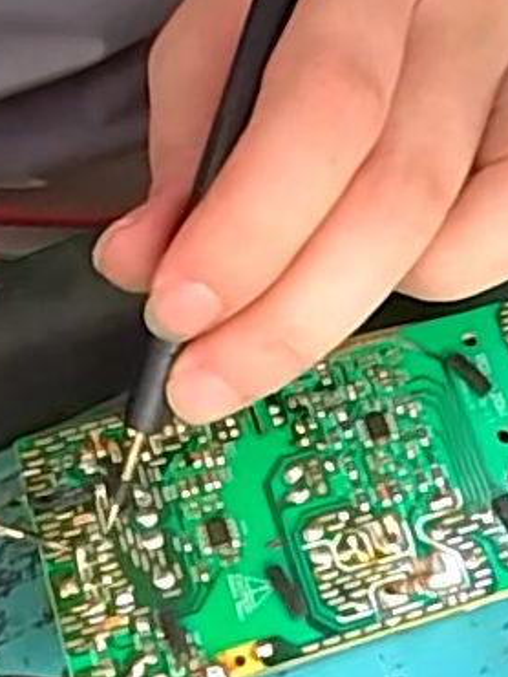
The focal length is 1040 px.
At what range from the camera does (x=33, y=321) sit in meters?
0.24

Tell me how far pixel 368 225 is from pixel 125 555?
76 mm

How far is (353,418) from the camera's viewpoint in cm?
20.4

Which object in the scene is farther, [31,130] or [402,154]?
[31,130]

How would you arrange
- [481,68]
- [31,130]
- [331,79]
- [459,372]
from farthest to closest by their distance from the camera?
[31,130], [459,372], [481,68], [331,79]

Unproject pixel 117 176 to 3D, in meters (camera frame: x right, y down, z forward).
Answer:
(-0.051, -0.061, 0.396)

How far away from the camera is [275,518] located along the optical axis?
0.640 ft

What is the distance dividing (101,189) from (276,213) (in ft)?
0.81

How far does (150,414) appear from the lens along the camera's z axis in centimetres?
18.4

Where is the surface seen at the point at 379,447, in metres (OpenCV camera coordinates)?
(0.024, 0.021, 0.201)

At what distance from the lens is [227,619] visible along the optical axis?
18.8cm

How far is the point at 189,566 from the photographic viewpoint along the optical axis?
19.2 centimetres

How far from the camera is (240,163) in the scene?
0.536ft

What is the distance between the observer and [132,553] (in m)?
0.19

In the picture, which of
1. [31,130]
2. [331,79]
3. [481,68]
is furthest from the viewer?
[31,130]

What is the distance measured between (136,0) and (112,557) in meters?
0.21

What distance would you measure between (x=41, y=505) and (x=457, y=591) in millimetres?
80

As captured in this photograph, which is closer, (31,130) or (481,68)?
(481,68)

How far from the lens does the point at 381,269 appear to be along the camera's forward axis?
0.558 feet

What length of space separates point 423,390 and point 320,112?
0.07m

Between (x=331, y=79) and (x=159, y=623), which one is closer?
(x=331, y=79)

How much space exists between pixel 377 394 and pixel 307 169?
0.199 ft

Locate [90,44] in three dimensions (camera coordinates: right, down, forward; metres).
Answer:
(-0.053, -0.095, 0.345)
